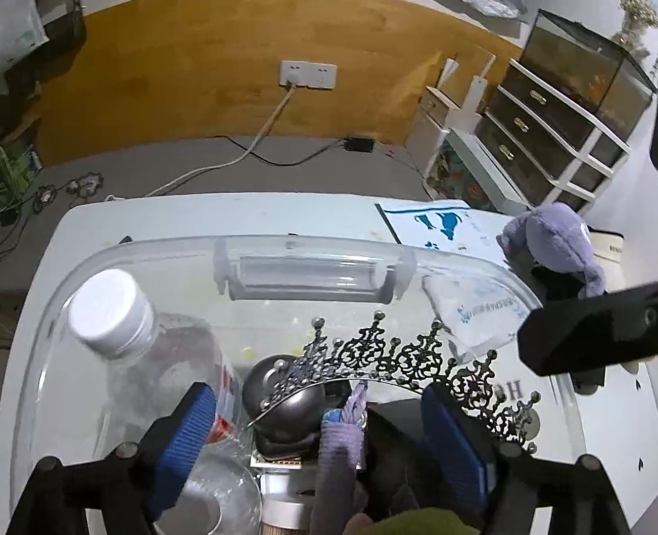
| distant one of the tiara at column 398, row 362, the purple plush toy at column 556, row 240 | the purple plush toy |
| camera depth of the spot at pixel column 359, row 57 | 76.3 cm |
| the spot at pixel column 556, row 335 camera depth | 6.6 cm |
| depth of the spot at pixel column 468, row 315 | 16.4 cm |
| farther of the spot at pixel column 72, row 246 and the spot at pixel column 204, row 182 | the spot at pixel column 204, row 182 |
